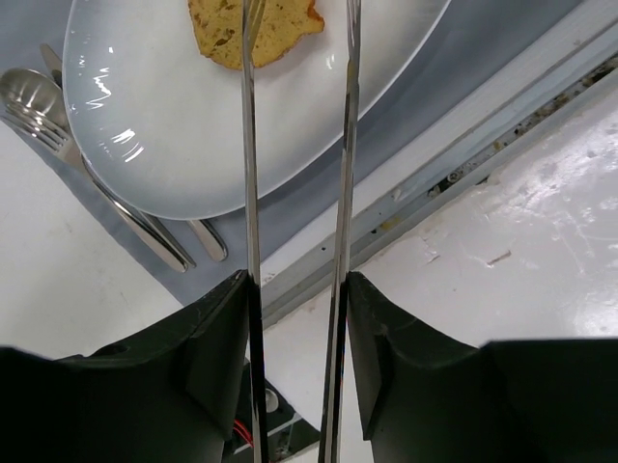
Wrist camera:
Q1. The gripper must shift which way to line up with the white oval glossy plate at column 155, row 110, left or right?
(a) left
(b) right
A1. a

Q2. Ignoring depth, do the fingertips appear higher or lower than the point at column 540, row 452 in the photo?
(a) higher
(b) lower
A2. a

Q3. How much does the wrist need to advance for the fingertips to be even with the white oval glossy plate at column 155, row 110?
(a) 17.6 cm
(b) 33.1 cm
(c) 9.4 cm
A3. a

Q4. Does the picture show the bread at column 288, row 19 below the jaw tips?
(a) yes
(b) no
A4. b

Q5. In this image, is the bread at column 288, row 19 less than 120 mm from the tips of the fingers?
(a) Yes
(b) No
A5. b

